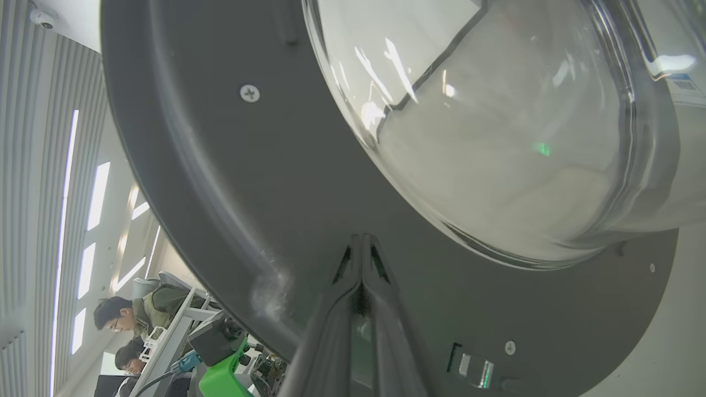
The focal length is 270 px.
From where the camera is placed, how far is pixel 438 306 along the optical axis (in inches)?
4.34

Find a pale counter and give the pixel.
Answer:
(171, 337)
